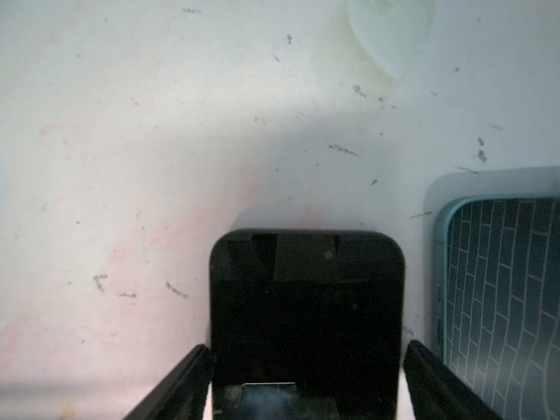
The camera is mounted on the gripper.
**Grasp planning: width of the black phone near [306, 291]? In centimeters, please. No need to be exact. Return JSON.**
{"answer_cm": 7}

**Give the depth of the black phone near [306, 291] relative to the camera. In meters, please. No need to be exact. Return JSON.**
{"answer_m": 0.09}

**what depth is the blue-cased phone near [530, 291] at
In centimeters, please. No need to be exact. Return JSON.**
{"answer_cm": 9}

